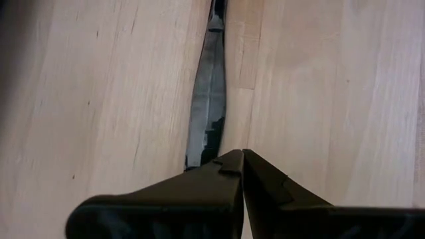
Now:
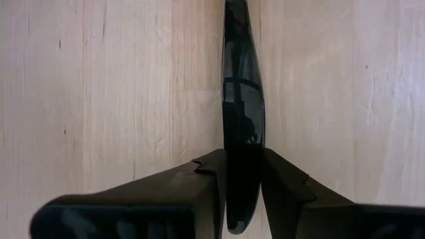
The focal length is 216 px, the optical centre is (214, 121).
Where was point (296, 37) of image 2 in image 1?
[289, 49]
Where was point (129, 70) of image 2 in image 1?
[148, 60]
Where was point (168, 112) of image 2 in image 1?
[173, 98]
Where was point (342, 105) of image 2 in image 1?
[322, 111]
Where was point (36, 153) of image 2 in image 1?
[63, 117]
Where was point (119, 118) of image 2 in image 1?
[133, 97]
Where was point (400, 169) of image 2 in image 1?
[368, 174]
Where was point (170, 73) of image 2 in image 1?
[180, 66]
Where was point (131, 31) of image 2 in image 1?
[154, 30]
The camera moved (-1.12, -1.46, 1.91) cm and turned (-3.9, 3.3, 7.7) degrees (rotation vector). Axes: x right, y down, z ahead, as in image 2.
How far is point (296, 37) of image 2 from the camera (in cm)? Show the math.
Same point in image 1: (289, 49)
Lens distortion: small
Corrected for the turn = (289, 49) rotated by (3.9, -3.3, -7.7) degrees = (266, 25)
Parallax in x = 266 − 296 = -30 px
Pixels from centre = 266 − 214 = 52 px
Depth = (focal length × move right − pixels from centre × move ahead) / parallax = (216 × (-1.12) − 52 × 1.91) / (-30) = (-241.92 − 99.32) / (-30) = -341.24 / (-30) = 11.4 cm
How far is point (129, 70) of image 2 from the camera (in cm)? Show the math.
Same point in image 1: (148, 60)
Lens distortion: small
Corrected for the turn = (148, 60) rotated by (3.9, -3.3, -7.7) degrees = (124, 53)
Parallax in y = 53 − 70 = -17 px
Pixels from centre = 53 − 121 = -68 px
Depth = (focal length × move down − pixels from centre × move ahead) / parallax = (216 × (-1.46) − (-68) × 1.91) / (-17) = (-315.36 − (-129.88)) / (-17) = -185.48 / (-17) = 10.9 cm
